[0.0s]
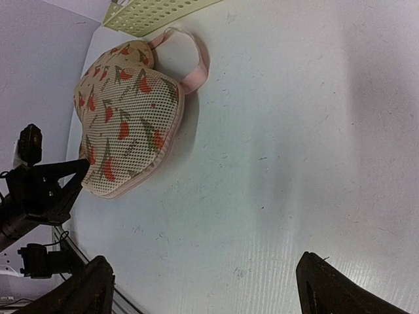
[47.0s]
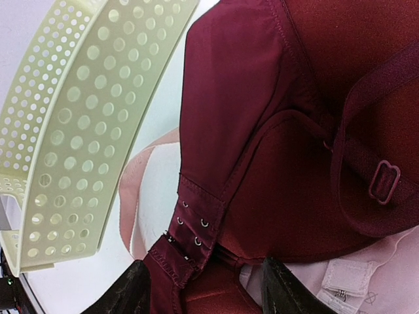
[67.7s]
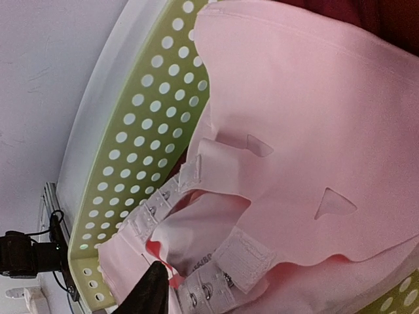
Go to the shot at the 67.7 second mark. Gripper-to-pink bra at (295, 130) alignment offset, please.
I'd say 4.2 cm to the right and 5.5 cm up.

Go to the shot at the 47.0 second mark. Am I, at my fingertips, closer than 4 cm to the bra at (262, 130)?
No

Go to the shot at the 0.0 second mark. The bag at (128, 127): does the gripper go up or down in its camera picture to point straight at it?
Go up to aim at the bag at (128, 127).

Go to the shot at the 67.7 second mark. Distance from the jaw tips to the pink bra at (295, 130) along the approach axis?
Looks like 3.3 cm.

